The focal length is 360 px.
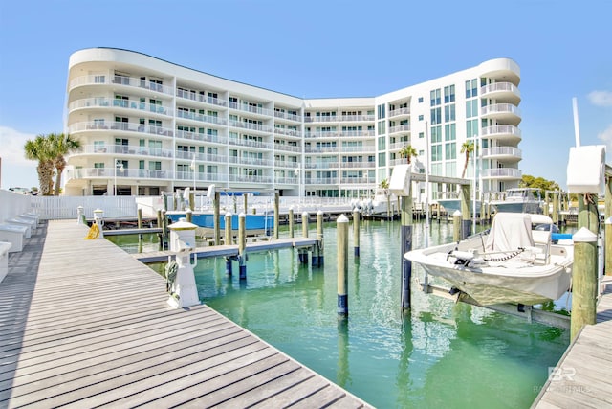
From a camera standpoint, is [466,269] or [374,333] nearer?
[466,269]

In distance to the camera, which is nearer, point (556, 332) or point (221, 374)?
point (221, 374)

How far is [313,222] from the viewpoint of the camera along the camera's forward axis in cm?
3853

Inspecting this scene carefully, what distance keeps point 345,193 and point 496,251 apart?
4829 cm

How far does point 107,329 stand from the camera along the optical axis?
203 inches

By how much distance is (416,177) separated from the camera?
28.0 ft

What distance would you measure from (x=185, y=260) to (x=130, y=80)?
124 feet

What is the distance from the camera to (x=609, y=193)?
1043 cm

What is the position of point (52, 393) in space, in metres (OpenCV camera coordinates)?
(-2.48, 1.84, 3.48)

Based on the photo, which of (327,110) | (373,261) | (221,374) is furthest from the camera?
(327,110)

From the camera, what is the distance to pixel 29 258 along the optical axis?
10.5 m

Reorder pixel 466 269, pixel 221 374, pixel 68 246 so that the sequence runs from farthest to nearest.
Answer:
pixel 68 246, pixel 466 269, pixel 221 374

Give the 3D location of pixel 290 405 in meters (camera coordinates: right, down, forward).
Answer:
(-0.15, 1.89, 3.36)

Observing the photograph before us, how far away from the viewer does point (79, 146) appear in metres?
35.1

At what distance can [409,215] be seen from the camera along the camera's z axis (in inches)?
345

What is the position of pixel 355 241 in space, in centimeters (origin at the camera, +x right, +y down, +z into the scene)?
(251, 190, 1823)

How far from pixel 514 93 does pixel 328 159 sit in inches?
1042

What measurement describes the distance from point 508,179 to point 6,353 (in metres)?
46.7

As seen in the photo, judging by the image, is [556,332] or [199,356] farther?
[556,332]

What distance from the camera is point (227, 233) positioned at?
1569 cm

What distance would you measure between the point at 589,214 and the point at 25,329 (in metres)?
11.5

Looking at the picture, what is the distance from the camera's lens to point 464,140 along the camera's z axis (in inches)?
1724

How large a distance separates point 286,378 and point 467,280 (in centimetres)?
425
